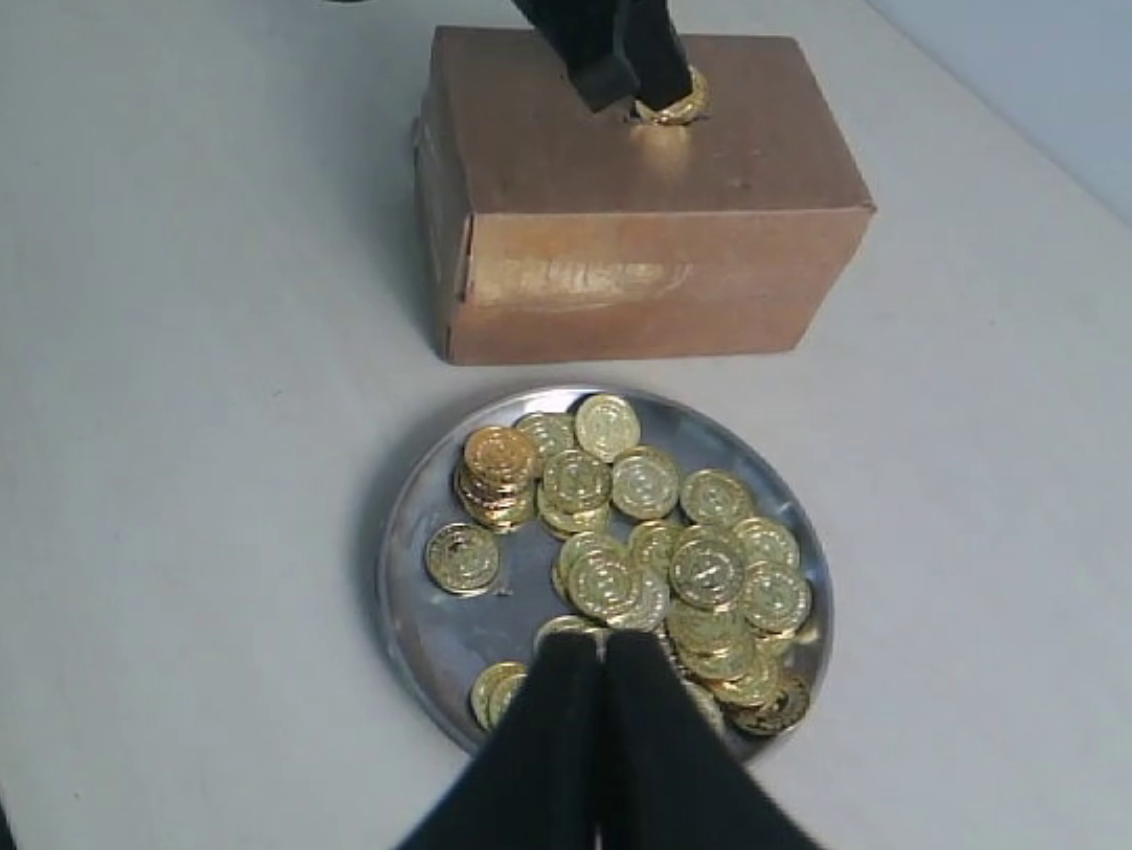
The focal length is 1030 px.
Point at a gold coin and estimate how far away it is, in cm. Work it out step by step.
Position in the image: (607, 428)
Edge pixels: (587, 398), (623, 452)
Size in pixels = √((623 − 587)² + (452 − 398)²) = 65 px
Physical size ≈ 3.2 cm
Distance = focal length × physical size / size in pixels = 1030 × 3.2 / 65 = 50.7 cm
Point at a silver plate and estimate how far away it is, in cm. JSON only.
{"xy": [440, 637], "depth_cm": 43.2}
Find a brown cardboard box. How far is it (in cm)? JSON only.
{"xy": [589, 235], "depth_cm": 45.4}
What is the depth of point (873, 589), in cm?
48.3
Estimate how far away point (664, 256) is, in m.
0.474
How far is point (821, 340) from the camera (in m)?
0.571
